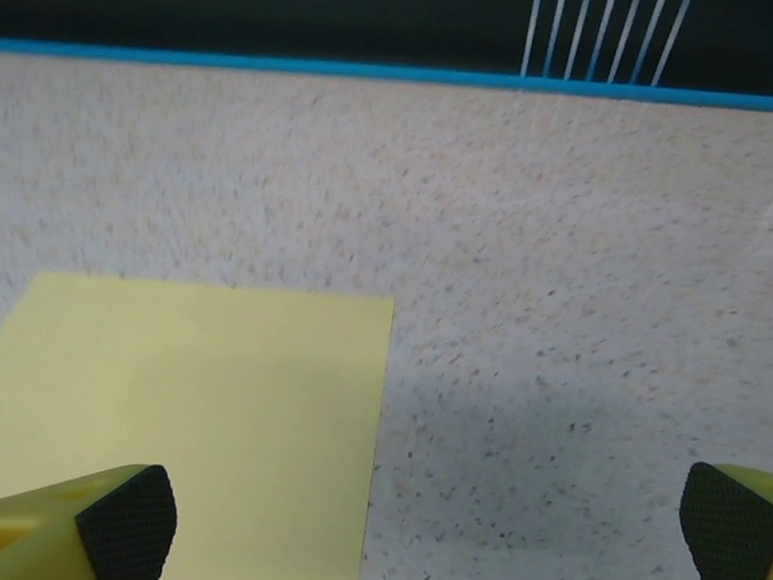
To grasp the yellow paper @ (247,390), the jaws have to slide left.
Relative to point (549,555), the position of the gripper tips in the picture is higher.
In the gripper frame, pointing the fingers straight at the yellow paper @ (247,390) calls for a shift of 8.1 centimetres left and 7.4 centimetres down.
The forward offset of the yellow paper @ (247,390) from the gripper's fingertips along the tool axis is 13.0 centimetres.
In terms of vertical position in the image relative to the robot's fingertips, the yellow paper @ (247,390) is further up.
